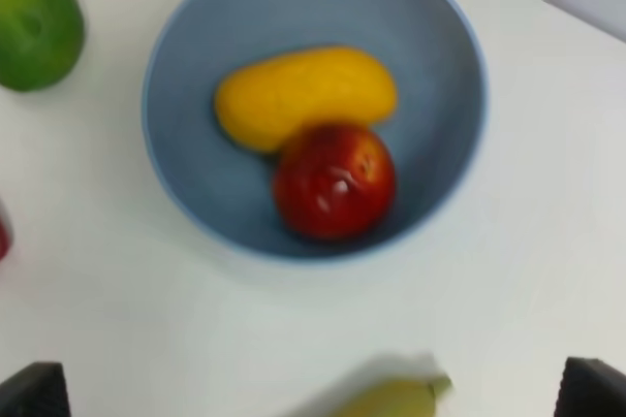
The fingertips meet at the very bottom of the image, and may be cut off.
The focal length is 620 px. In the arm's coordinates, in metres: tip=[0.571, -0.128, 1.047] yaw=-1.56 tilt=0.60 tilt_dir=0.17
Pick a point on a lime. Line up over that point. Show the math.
Lime: at (31, 38)
Spot straight below the gripper: (355, 385)
Error right in the picture ≈ -0.194 m
Error up in the picture ≈ 0.216 m
Picture right, in the arm's axes = (cos(yaw), sin(yaw)) = (cos(-1.56), sin(-1.56)) = (0.011, -1.000)
Picture up, in the arm's axes = (-sin(yaw), cos(yaw)) = (1.000, 0.011)
Move = error right × picture right + error up × picture up = -0.194 × (0.011, -1.000) + 0.216 × (1.000, 0.011) = (0.214, 0.196) m
Goal = tip + move = (0.571, -0.128) + (0.214, 0.196) = (0.785, 0.068) m
Length of the move = √(0.214² + 0.196²) = 0.290 m
Lined up before the move (within 0.02 m)? 0.290 ≥ 0.02, so no
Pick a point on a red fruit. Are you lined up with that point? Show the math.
Red fruit: at (335, 180)
Spot straight below the gripper: (355, 385)
Error right in the picture ≈ -0.006 m
Error up in the picture ≈ 0.116 m
Picture right, in the arm's axes = (cos(yaw), sin(yaw)) = (cos(-1.56), sin(-1.56)) = (0.011, -1.000)
Picture up, in the arm's axes = (-sin(yaw), cos(yaw)) = (1.000, 0.011)
Move = error right × picture right + error up × picture up = -0.006 × (0.011, -1.000) + 0.116 × (1.000, 0.011) = (0.116, 0.007) m
Goal = tip + move = (0.571, -0.128) + (0.116, 0.007) = (0.687, -0.121) m
Length of the move = √(0.116² + 0.007²) = 0.116 m
Lined up (within 0.02 m)? 0.116 ≥ 0.02, so no
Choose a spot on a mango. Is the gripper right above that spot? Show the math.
Mango: at (279, 95)
Spot straight below the gripper: (355, 385)
Error right in the picture ≈ -0.039 m
Error up in the picture ≈ 0.172 m
Picture right, in the arm's axes = (cos(yaw), sin(yaw)) = (cos(-1.56), sin(-1.56)) = (0.011, -1.000)
Picture up, in the arm's axes = (-sin(yaw), cos(yaw)) = (1.000, 0.011)
Move = error right × picture right + error up × picture up = -0.039 × (0.011, -1.000) + 0.172 × (1.000, 0.011) = (0.172, 0.041) m
Goal = tip + move = (0.571, -0.128) + (0.172, 0.041) = (0.743, -0.087) m
Length of the move = √(0.172² + 0.041²) = 0.177 m
Lined up (within 0.02 m)? 0.177 ≥ 0.02, so no
